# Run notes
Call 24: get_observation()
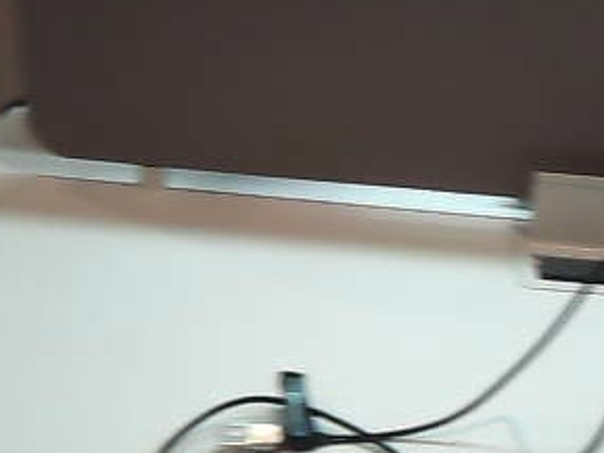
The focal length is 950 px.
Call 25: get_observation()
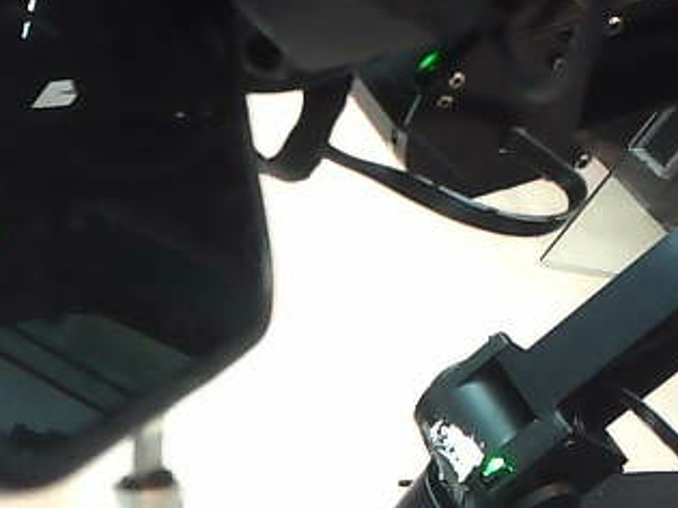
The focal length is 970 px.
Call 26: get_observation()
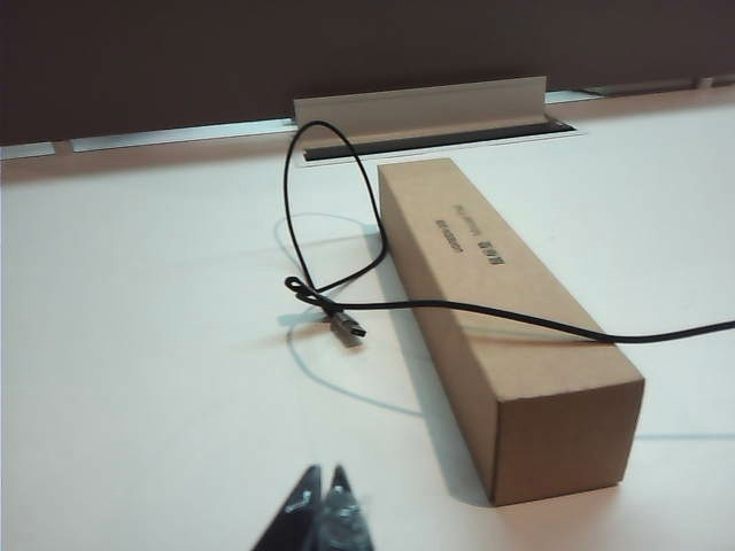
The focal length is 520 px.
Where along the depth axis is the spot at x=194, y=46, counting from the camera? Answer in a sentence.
From where the picture was taken, the spot at x=194, y=46 is about 67.3 centimeters away.
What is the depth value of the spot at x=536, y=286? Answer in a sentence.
The range from the camera to the spot at x=536, y=286 is 28.2 centimeters.
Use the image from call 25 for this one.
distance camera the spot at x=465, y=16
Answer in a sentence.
The range from the camera to the spot at x=465, y=16 is 13.9 centimeters.
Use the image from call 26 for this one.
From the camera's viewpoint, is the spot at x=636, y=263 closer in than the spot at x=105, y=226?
yep
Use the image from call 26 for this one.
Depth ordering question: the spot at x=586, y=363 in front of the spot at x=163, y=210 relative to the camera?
yep
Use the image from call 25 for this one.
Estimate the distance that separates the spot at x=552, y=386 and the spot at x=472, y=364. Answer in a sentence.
The spot at x=552, y=386 and the spot at x=472, y=364 sit about 3.9 centimeters from each other.
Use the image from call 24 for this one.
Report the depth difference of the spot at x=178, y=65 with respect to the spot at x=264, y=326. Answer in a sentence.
Along the optical axis, the spot at x=178, y=65 is offset behind the spot at x=264, y=326 by 20.1 centimeters.
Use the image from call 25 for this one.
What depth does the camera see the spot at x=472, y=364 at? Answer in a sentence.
The spot at x=472, y=364 appears at a camera distance of 47.4 centimeters.
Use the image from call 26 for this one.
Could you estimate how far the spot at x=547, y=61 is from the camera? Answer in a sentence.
The spot at x=547, y=61 lies at roughly 78.8 centimeters from the camera.
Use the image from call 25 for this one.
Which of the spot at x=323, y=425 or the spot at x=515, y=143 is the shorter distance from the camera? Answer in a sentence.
Between the spot at x=323, y=425 and the spot at x=515, y=143, the one closer to the camera is the spot at x=515, y=143.
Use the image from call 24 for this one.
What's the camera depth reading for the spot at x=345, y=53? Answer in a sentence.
The spot at x=345, y=53 sits 75.8 centimeters from the camera.
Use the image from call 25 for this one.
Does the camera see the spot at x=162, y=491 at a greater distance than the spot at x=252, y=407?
nope
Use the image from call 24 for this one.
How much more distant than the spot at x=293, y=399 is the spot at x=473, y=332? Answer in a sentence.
The extra depth of the spot at x=473, y=332 over the spot at x=293, y=399 is 12.1 centimeters.
